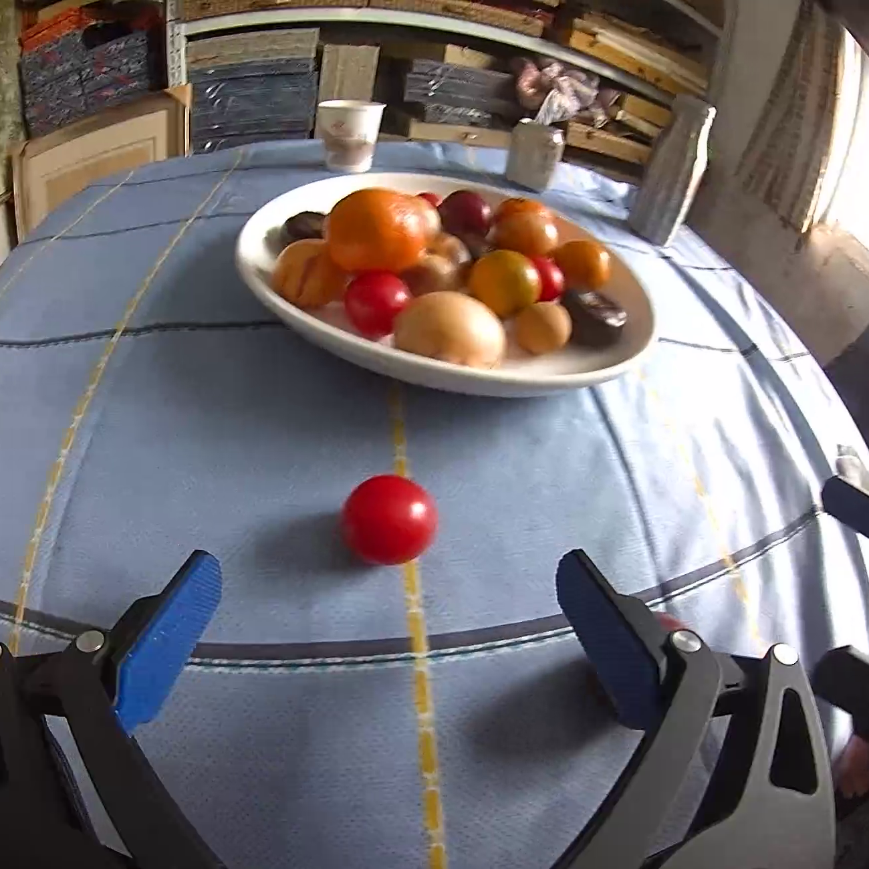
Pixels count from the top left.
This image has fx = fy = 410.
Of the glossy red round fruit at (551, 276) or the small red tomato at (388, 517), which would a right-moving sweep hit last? the glossy red round fruit
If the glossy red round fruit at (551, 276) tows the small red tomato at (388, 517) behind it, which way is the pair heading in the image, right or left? right
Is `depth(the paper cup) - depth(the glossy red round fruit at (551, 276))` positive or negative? positive
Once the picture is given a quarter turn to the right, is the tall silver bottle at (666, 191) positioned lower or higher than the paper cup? lower
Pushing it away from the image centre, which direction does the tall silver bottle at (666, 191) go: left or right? right
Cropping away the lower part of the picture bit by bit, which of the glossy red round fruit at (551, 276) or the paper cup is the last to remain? the paper cup
